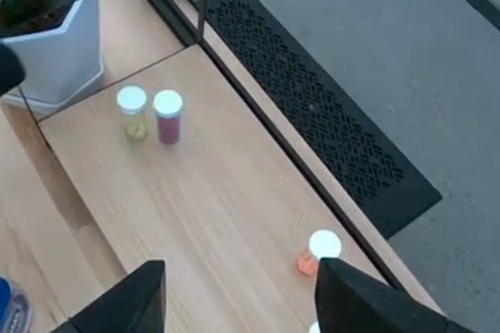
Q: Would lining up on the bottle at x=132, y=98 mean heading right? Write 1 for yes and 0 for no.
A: 0
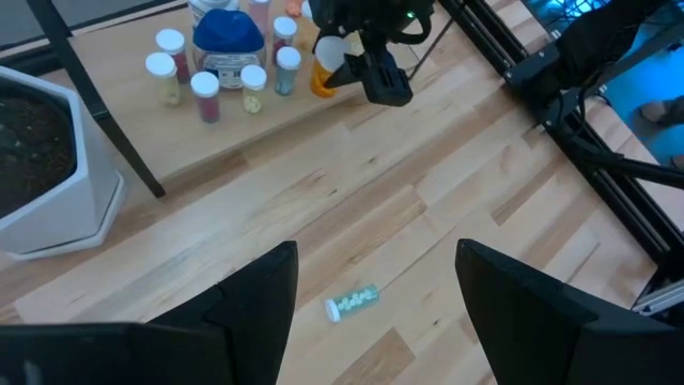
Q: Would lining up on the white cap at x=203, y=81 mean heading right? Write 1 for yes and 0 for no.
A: 0
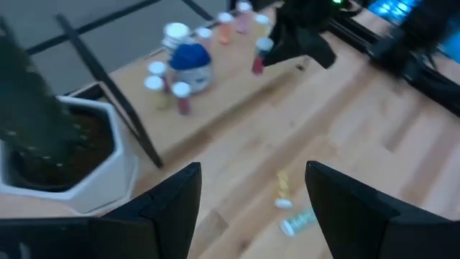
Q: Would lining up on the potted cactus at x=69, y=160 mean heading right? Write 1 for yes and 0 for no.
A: 0
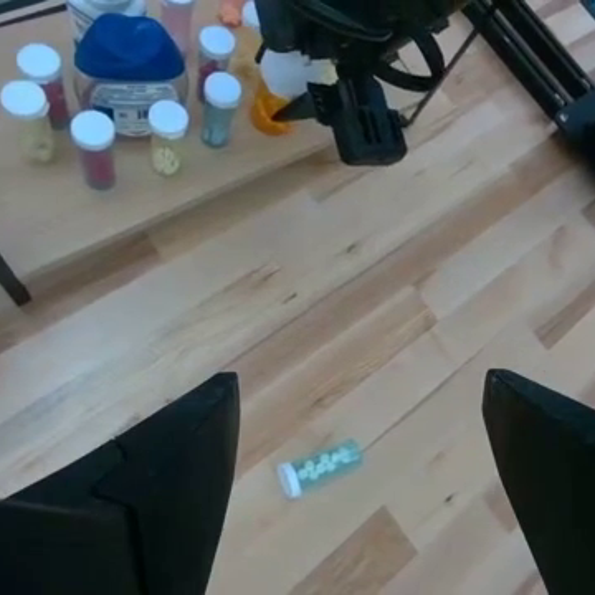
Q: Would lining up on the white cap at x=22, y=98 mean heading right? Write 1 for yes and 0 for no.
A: 0
